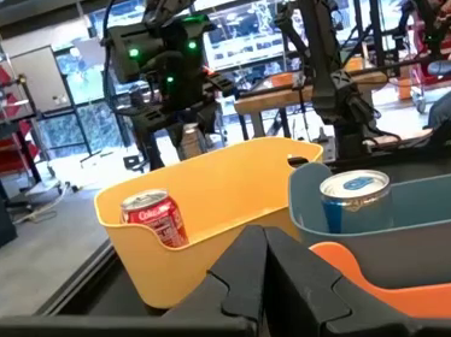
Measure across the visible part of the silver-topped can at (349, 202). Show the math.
Real span ≈ 5.1 cm
Endpoints: (323, 206), (391, 197)
Apparent span = √((391 - 323)² + (206 - 197)²) = 69 px
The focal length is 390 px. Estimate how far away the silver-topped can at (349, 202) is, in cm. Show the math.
Depth = focal length × real span / apparent span = 390 × 5.1 / 69 = 28.8 cm
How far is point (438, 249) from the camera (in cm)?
25.7
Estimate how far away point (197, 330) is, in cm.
3.6
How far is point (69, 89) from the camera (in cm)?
472.8
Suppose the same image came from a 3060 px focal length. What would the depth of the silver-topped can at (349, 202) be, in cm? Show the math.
Depth = focal length × real span / apparent span = 3060 × 5.1 / 69 = 226.2 cm
